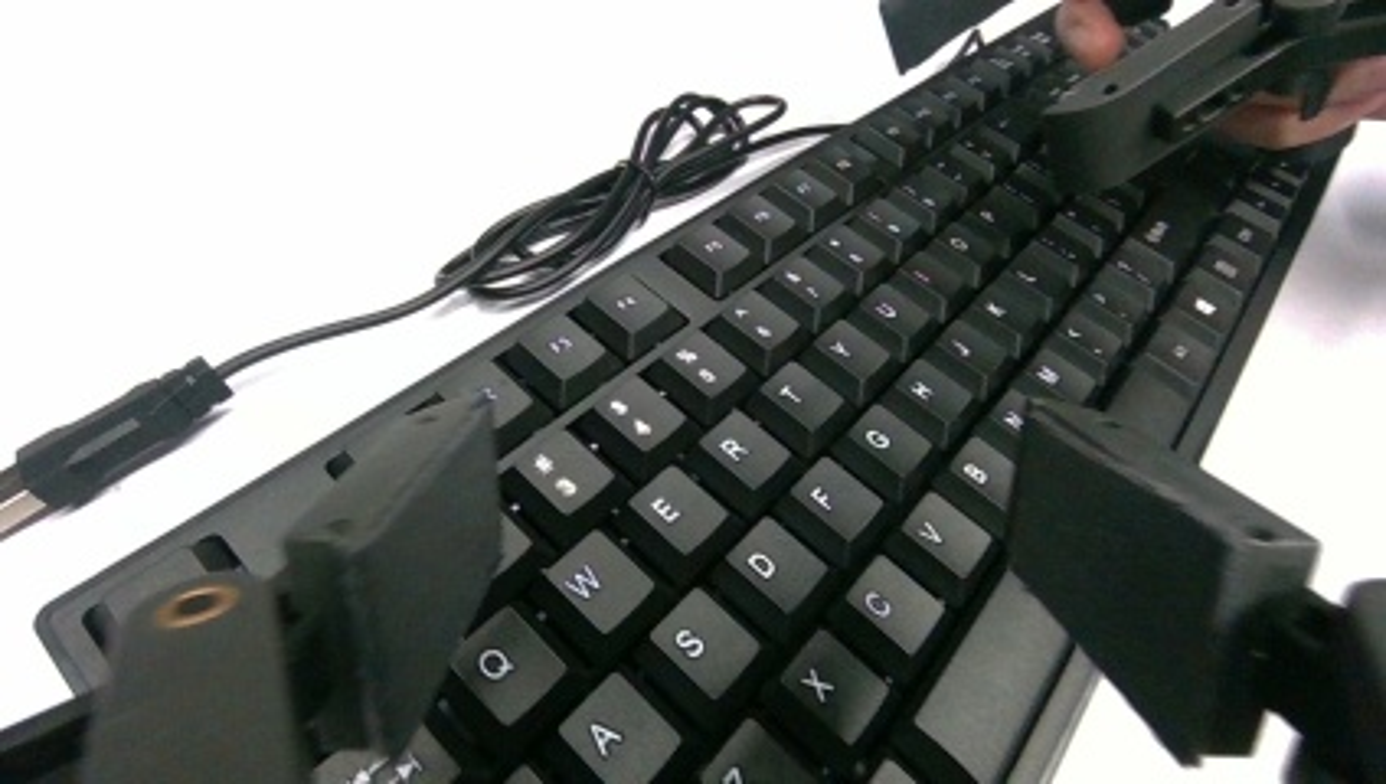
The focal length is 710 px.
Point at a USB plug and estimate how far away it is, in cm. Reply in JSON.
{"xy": [70, 465], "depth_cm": 12.6}
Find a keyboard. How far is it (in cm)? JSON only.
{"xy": [763, 622], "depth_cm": 12.0}
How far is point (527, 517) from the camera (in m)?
0.13
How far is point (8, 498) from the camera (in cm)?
12.4
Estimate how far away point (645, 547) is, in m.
0.12
